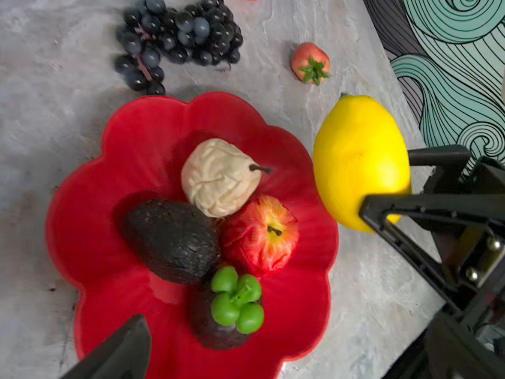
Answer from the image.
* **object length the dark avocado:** 78 mm
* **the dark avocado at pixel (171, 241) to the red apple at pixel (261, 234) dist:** 72 mm
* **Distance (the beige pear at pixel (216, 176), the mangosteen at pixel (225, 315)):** 101 mm
